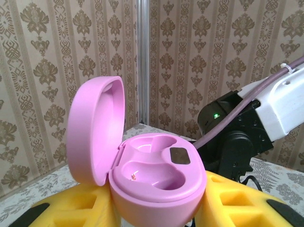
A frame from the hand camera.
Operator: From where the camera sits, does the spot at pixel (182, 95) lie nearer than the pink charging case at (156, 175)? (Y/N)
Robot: N
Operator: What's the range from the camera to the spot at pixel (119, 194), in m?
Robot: About 0.064 meters from the camera.
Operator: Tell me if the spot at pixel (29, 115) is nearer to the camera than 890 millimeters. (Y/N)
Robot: Y
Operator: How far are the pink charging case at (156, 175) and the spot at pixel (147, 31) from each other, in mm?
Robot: roughly 811 millimeters
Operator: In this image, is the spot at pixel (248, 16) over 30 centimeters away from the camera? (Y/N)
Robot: Y
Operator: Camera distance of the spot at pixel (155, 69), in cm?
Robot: The spot at pixel (155, 69) sits about 83.5 centimeters away.
